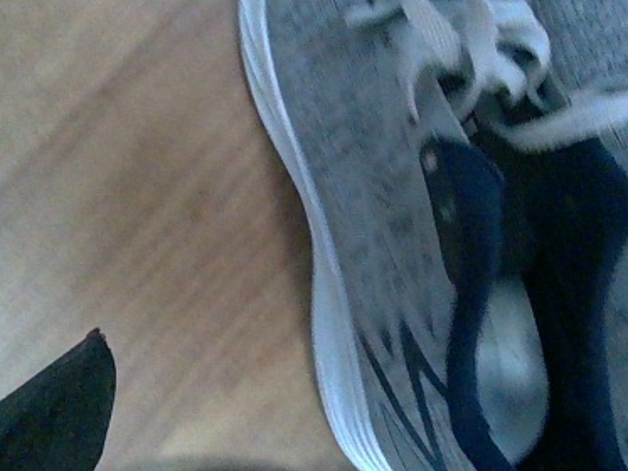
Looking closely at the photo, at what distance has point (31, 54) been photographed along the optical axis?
9.49 inches

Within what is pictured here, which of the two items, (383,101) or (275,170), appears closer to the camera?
(383,101)

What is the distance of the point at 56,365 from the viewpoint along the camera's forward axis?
3.58 inches

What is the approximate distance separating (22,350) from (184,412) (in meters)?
0.062

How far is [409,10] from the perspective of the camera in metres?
0.160

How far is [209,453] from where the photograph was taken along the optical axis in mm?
253

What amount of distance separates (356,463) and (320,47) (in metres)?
0.153

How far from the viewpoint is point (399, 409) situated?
0.195 metres

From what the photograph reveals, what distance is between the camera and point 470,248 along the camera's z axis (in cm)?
15.6

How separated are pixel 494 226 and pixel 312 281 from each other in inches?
4.62

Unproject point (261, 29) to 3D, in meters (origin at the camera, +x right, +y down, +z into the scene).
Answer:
(-0.018, -0.072, 0.231)

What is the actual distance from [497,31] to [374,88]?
0.039 m

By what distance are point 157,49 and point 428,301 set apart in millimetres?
145

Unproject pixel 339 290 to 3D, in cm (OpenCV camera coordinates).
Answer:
(0.8, 1.8, 21.8)

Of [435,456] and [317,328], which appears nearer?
[435,456]

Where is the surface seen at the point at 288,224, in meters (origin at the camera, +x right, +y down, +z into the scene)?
(-0.010, -0.004, 0.260)

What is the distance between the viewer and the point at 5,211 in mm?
239

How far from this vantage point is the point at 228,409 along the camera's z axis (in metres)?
0.254

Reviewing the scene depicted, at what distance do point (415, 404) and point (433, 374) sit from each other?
1.3 centimetres

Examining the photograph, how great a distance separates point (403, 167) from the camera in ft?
0.581

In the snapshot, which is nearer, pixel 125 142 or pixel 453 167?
pixel 453 167
